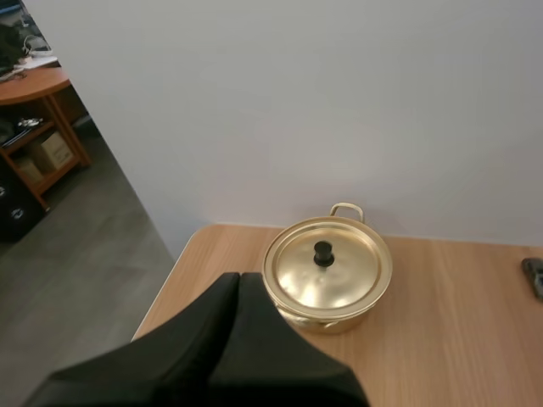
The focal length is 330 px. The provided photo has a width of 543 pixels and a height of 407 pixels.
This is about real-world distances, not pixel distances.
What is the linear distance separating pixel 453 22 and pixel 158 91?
0.38 meters

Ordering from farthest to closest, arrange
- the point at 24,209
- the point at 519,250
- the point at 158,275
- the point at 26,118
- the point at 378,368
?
the point at 26,118
the point at 24,209
the point at 158,275
the point at 519,250
the point at 378,368

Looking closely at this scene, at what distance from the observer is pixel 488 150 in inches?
16.49

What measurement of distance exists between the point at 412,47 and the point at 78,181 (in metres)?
2.67

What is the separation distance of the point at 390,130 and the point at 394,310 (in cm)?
24.4

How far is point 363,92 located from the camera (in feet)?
1.34

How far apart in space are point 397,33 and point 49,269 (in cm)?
202.9

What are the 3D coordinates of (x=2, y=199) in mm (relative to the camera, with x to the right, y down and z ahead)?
(-1684, -19, 1998)

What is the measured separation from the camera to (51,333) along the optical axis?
141.9cm

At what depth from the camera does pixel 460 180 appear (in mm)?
457

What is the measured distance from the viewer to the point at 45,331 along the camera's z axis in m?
1.43

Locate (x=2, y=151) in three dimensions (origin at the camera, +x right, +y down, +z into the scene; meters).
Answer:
(-1.700, -0.319, 2.022)

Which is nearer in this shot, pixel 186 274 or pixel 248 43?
pixel 248 43

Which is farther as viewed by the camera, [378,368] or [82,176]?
[82,176]

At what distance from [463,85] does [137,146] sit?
494 mm

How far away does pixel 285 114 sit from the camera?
45.4 centimetres

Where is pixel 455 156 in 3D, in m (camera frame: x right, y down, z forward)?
(0.236, -0.062, 0.435)

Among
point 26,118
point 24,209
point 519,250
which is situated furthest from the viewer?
point 26,118

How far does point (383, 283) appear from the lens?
0.40 meters

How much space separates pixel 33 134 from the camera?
2379 mm

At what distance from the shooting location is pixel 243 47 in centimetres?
40.7

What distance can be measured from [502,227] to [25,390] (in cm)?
162.4

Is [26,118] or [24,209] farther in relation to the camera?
[26,118]
